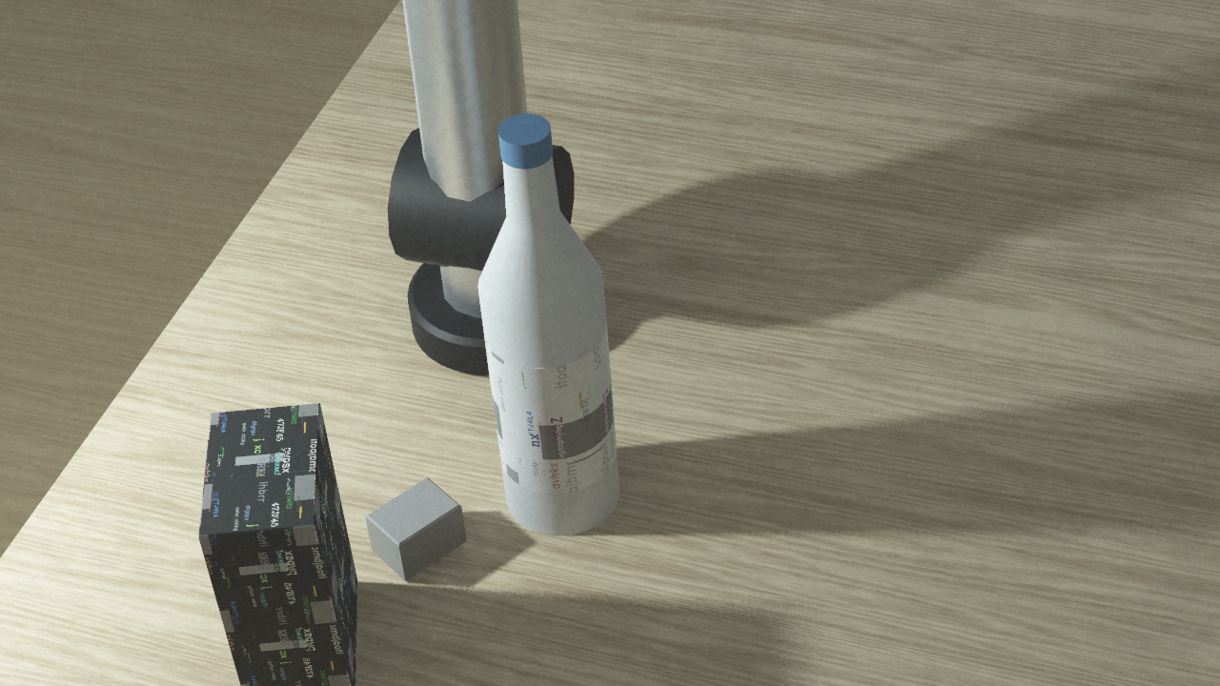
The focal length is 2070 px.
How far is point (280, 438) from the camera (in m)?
1.20
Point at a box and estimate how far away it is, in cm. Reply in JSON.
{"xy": [279, 548], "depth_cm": 116.0}
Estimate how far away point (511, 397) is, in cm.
127.6
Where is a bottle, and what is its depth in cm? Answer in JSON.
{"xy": [547, 349], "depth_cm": 123.9}
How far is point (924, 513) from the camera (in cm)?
134.7
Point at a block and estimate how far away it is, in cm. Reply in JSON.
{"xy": [416, 529], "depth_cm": 131.3}
